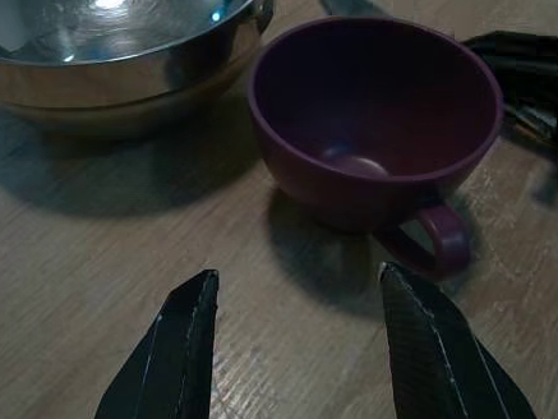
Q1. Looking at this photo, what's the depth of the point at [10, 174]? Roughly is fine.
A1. Somewhere near 0.28 meters.

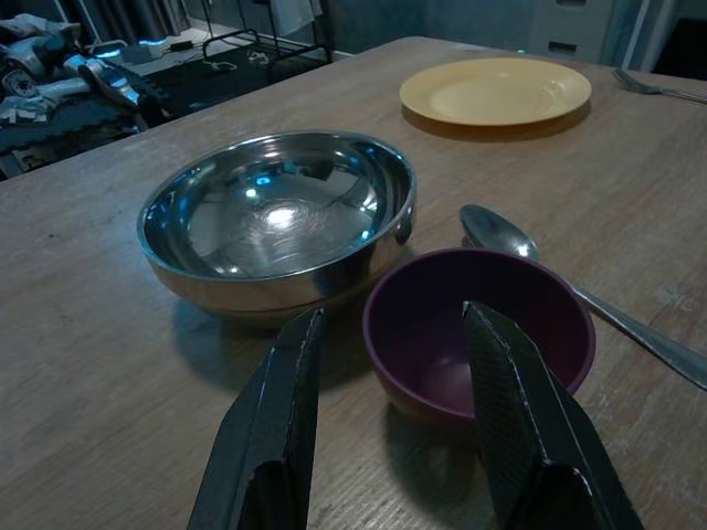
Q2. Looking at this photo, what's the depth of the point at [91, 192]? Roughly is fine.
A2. Somewhere near 0.45 meters.

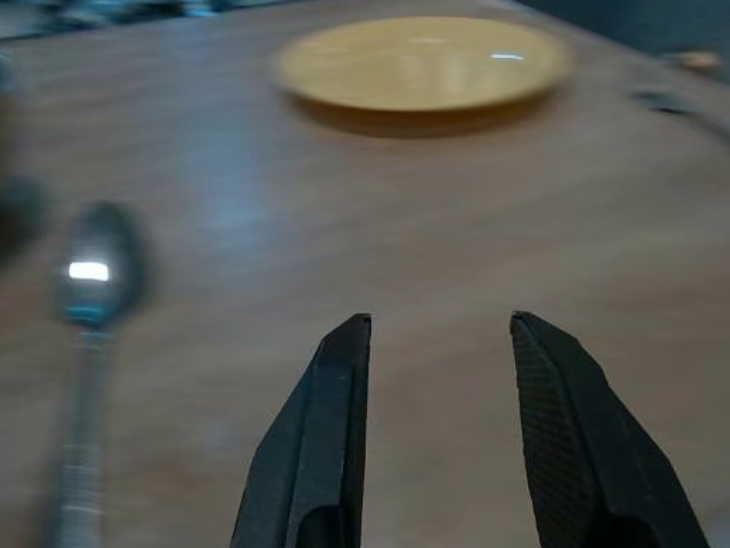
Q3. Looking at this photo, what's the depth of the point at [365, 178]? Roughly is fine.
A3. Somewhere near 0.29 meters.

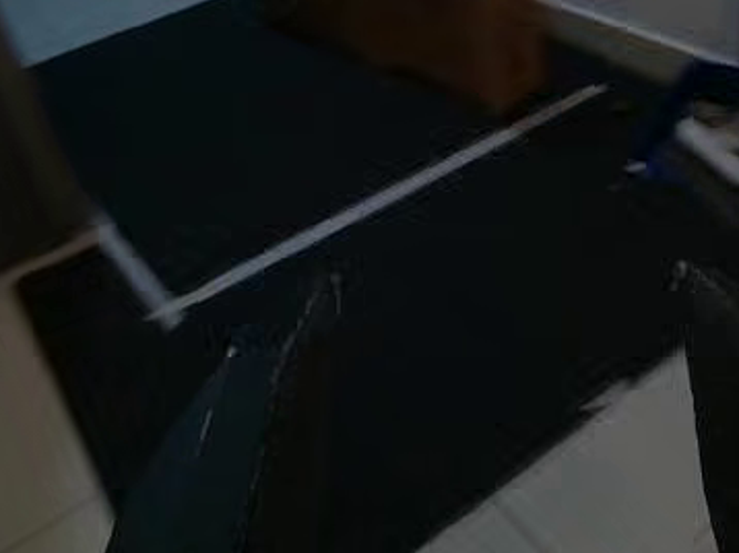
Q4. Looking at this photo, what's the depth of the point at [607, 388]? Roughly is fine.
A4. Somewhere near 1.05 meters.

